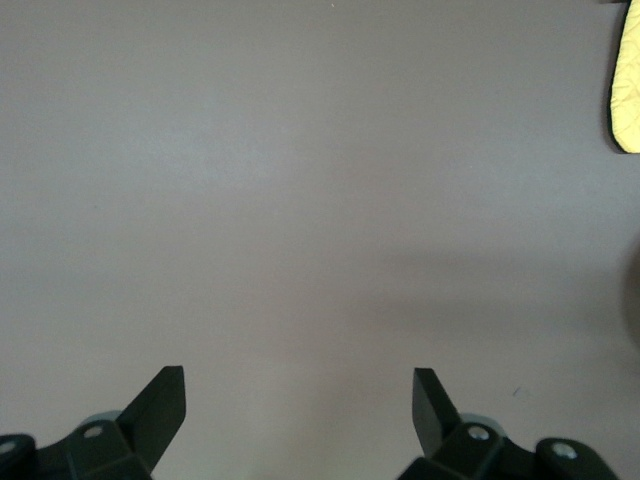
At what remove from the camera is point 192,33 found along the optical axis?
1.927 ft

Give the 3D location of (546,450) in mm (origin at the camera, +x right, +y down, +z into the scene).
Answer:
(56, 52, 97)

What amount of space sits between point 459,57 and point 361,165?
0.22 m

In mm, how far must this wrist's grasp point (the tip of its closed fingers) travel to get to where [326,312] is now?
474

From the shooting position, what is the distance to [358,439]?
2.173ft

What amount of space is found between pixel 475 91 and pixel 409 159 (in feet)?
0.47

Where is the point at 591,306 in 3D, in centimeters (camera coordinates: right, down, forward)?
(43.9, 10.2, 62.8)

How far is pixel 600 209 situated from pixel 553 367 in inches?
10.58

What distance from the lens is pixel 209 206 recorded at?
0.62m

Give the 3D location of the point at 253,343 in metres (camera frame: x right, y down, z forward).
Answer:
(-0.116, 0.165, 0.644)

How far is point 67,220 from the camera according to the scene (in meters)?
0.62

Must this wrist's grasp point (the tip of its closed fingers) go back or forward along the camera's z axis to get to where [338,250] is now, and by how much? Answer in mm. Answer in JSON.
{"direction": "forward", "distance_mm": 458}

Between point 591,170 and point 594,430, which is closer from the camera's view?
point 591,170

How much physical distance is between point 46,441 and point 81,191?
44.3cm

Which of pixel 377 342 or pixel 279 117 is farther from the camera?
pixel 377 342

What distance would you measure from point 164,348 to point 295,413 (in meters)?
0.25

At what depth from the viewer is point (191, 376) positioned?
0.65 meters

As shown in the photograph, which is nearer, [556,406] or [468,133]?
[468,133]

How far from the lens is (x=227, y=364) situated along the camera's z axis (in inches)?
25.58

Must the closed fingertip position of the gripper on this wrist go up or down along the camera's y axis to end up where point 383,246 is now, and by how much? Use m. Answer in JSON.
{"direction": "up", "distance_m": 0.059}

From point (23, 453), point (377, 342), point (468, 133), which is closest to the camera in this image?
point (23, 453)

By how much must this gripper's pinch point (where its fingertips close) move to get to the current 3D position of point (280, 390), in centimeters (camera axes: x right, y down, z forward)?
(-6.2, 18.5, 48.9)

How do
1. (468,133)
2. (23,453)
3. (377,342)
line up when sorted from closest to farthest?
1. (23,453)
2. (468,133)
3. (377,342)

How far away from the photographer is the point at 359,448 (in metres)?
0.66

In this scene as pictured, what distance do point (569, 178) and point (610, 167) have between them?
6.5 cm

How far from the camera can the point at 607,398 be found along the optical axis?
0.65 m

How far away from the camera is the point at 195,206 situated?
618mm
